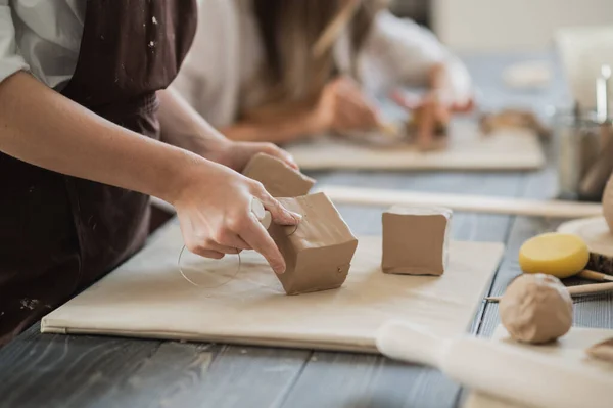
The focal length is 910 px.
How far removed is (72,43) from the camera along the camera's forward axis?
45.0 inches

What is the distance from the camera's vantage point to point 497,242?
1.32 meters

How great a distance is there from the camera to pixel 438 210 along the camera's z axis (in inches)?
45.7

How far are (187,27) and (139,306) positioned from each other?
43cm

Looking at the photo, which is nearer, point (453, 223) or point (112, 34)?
point (112, 34)

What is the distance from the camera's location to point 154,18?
1.20 meters

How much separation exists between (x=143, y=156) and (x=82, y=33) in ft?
0.75

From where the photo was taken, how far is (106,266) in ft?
4.18

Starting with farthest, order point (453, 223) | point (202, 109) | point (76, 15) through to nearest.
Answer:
1. point (202, 109)
2. point (453, 223)
3. point (76, 15)

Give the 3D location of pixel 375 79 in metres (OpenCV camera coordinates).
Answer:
(0.19, -0.35, 2.57)

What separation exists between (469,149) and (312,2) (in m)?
0.50

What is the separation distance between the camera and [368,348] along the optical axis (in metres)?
0.94

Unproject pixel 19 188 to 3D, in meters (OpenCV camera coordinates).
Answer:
(-0.37, -0.02, 1.18)

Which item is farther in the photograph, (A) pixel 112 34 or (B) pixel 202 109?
(B) pixel 202 109

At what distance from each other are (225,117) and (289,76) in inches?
7.1

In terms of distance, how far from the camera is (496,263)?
47.8 inches

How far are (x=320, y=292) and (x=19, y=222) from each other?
41 centimetres

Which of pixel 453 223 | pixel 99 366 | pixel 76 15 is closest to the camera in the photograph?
pixel 99 366

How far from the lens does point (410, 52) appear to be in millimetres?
2496

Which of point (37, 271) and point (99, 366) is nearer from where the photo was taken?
point (99, 366)

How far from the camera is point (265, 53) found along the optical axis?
2170 mm

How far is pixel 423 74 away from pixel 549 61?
529 mm

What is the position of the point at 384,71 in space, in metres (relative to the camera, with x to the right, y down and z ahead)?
(0.22, -0.38, 2.57)
